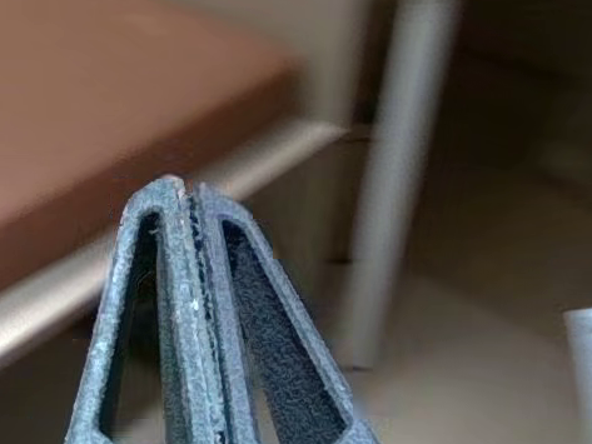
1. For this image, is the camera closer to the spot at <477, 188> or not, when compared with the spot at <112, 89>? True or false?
false
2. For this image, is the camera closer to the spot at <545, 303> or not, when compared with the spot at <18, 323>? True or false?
false
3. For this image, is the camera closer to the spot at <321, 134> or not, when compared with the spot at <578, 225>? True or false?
true
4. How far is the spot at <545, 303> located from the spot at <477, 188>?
32.8 cm
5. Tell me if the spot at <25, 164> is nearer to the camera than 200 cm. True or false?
true
